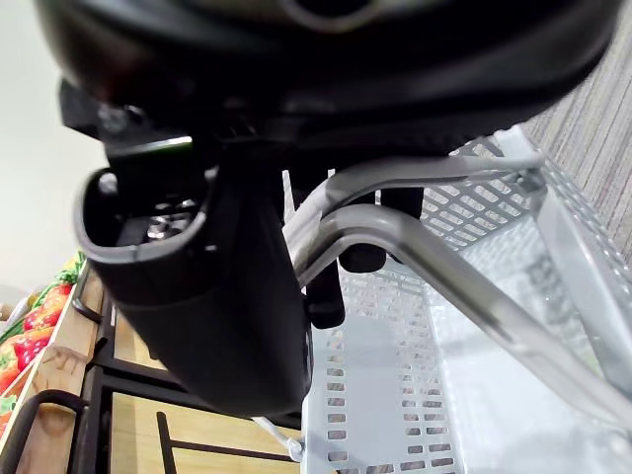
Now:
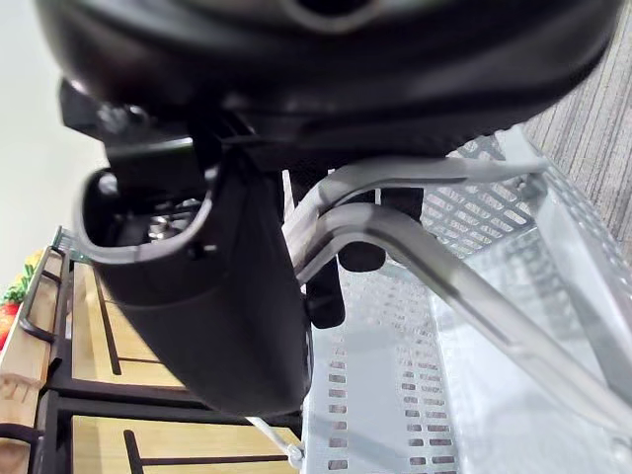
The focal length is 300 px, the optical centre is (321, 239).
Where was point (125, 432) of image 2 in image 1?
[158, 413]
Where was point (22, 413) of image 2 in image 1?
[70, 383]
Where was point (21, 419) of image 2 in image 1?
[69, 388]
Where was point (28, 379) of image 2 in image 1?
[77, 354]
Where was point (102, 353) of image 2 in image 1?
hidden
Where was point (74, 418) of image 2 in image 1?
[114, 394]
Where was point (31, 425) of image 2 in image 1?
[78, 394]
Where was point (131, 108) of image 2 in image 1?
on the gripper
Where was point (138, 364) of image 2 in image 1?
hidden
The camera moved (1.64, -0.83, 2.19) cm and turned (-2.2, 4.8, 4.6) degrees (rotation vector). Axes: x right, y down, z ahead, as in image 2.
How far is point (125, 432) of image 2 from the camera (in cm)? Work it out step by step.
In image 1: (158, 413)
Lens distortion: small
Corrected for the turn = (158, 413) rotated by (2.2, -4.8, -4.6) degrees = (143, 420)
Parallax in x = 143 - 125 = 18 px
Pixels from centre = 143 - 321 = -178 px
Depth = (focal length * move right - pixels from centre * move ahead) / parallax = (300 * 1.64 - (-178) * 2.19) / 18 = (492 - (-389.82)) / 18 = 881.82 / 18 = 49.0 cm
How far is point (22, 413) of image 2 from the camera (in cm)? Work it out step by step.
In image 1: (70, 383)
Lens distortion: too large to triangulate
Estimated depth: about 39.5 cm
